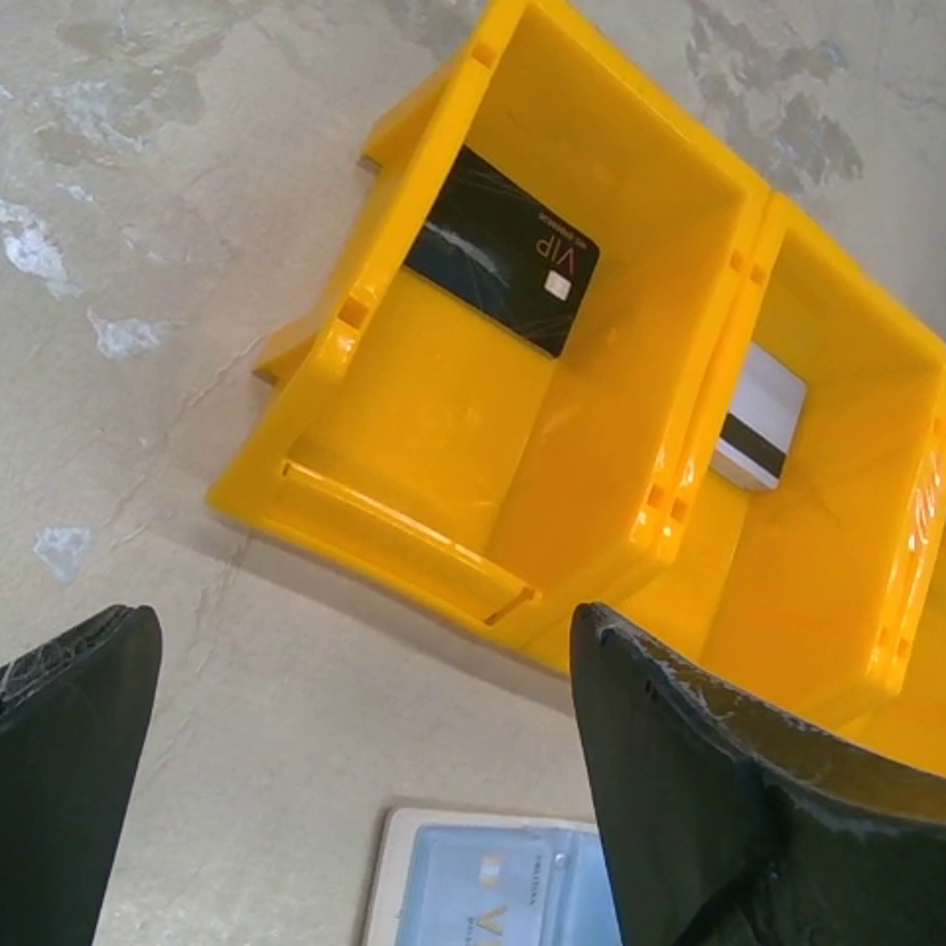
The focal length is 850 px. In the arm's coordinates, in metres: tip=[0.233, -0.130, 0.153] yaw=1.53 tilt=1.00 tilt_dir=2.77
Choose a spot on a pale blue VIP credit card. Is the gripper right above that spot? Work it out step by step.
Pale blue VIP credit card: at (505, 887)
Going straight down, the gripper lands at: (180, 593)
Error right in the image ≈ 0.122 m
Error up in the image ≈ -0.111 m
Image right, in the arm's axes = (cos(yaw), sin(yaw)) = (cos(1.53), sin(1.53)) = (0.041, 0.999)
Image up, in the arm's axes = (-sin(yaw), cos(yaw)) = (-0.999, 0.041)
Move = error right * image right + error up * image up = 0.122 * (0.041, 0.999) + (-0.111) * (-0.999, 0.041) = (0.116, 0.117) m
Target = tip + move = (0.233, -0.130) + (0.116, 0.117) = (0.349, -0.013) m
Distance to move = sqrt(0.116^2 + 0.117^2) = 0.165 m
Lined up (within 0.02 m)? 0.165 >= 0.02, so no
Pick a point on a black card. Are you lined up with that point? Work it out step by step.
Black card: at (499, 251)
Going straight down, the gripper lands at: (180, 593)
Error right in the image ≈ 0.115 m
Error up in the image ≈ 0.129 m
Image right, in the arm's axes = (cos(yaw), sin(yaw)) = (cos(1.53), sin(1.53)) = (0.041, 0.999)
Image up, in the arm's axes = (-sin(yaw), cos(yaw)) = (-0.999, 0.041)
Move = error right * image right + error up * image up = 0.115 * (0.041, 0.999) + 0.129 * (-0.999, 0.041) = (-0.124, 0.120) m
Target = tip + move = (0.233, -0.130) + (-0.124, 0.120) = (0.109, -0.010) m
Distance to move = sqrt((-0.124)^2 + 0.120^2) = 0.173 m
Lined up (within 0.02 m)? 0.173 >= 0.02, so no
